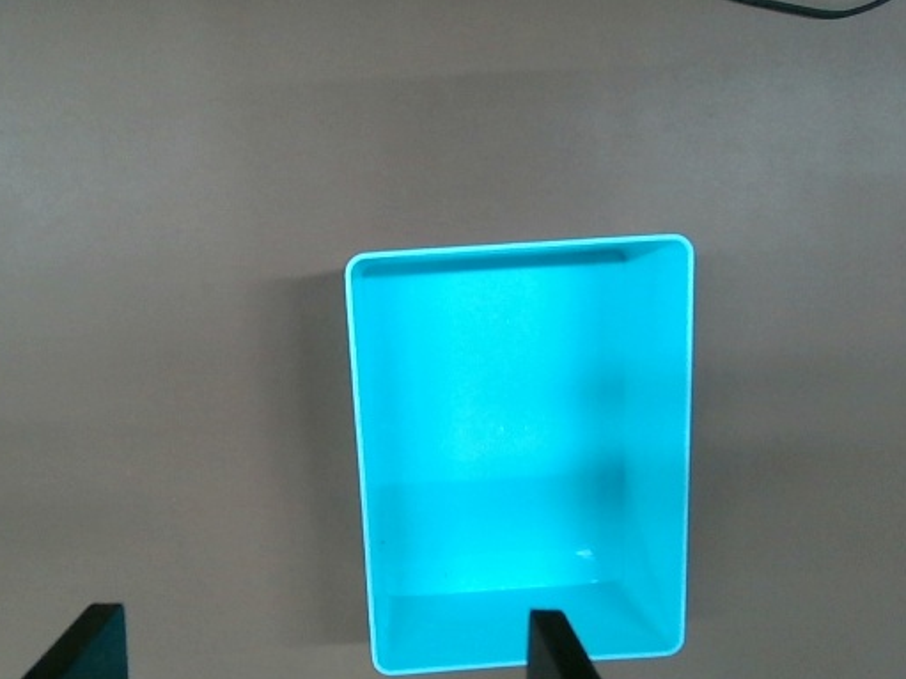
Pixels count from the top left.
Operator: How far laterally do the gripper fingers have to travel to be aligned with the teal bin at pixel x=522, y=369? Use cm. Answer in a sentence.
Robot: The left/right gap between the gripper fingers and the teal bin measures 13.8 centimeters right.
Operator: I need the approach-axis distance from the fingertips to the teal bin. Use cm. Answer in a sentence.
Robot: Along where the gripper points, the separation between its tips and the teal bin is 42.8 centimeters.
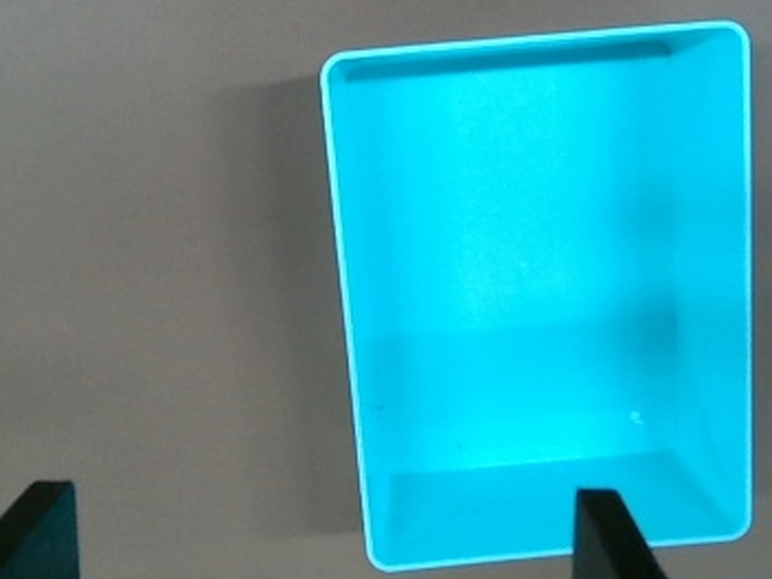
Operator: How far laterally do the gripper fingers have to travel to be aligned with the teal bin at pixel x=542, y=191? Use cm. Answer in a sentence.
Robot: The left/right gap between the gripper fingers and the teal bin measures 12.2 centimeters right.
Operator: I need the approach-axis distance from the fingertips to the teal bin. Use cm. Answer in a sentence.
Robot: Along where the gripper points, the separation between its tips and the teal bin is 43.0 centimeters.
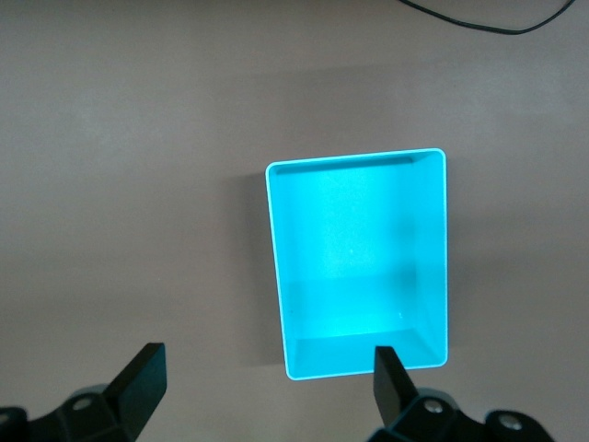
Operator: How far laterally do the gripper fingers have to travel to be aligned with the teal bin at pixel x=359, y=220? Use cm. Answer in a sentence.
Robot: The left/right gap between the gripper fingers and the teal bin measures 11.8 centimeters right.
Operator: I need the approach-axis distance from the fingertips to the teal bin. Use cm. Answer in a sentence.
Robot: Along where the gripper points, the separation between its tips and the teal bin is 43.0 centimeters.
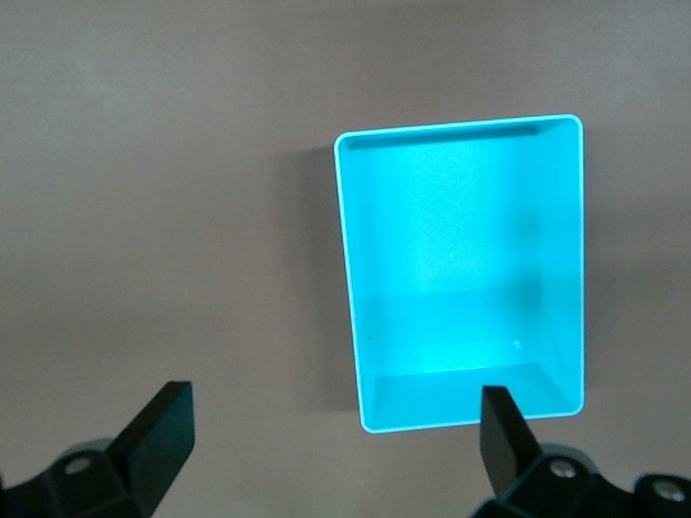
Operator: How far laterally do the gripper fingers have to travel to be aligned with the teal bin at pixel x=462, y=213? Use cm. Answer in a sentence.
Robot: The left/right gap between the gripper fingers and the teal bin measures 12.2 centimeters right.
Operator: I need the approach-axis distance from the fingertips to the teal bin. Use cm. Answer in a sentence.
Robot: Along where the gripper points, the separation between its tips and the teal bin is 43.0 centimeters.
